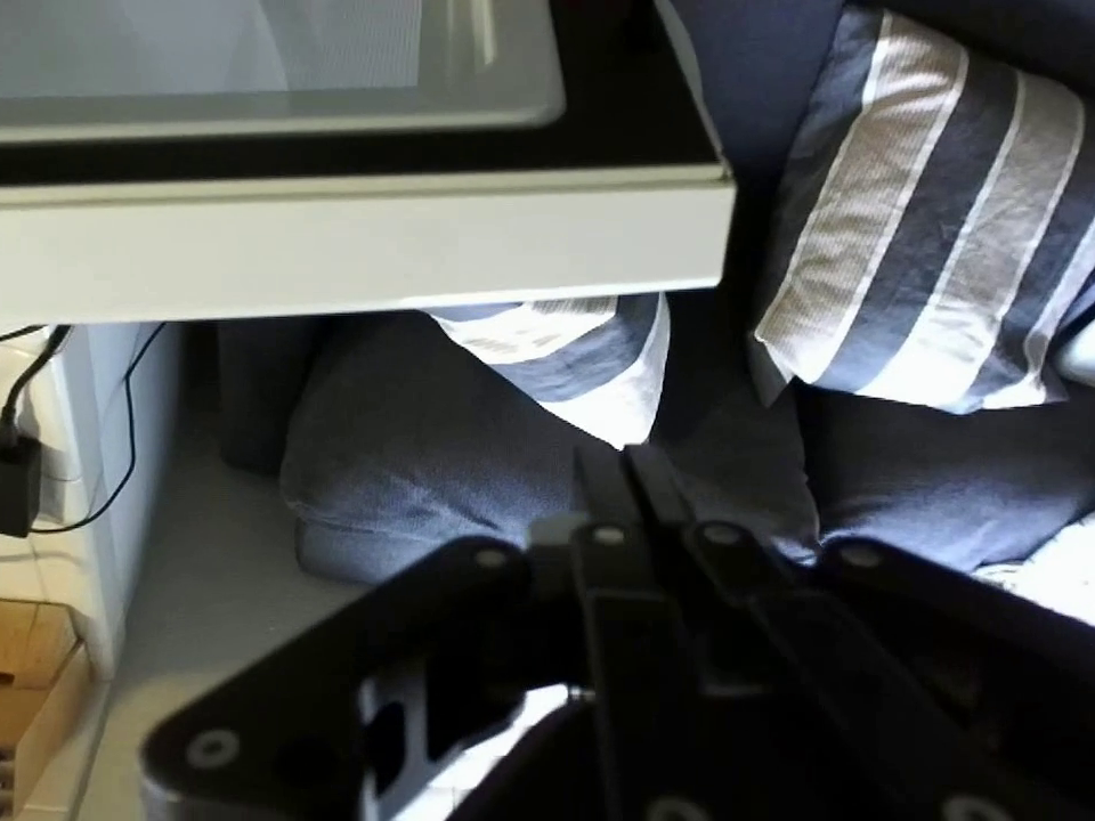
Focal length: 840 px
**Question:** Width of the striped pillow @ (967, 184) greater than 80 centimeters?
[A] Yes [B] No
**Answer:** B

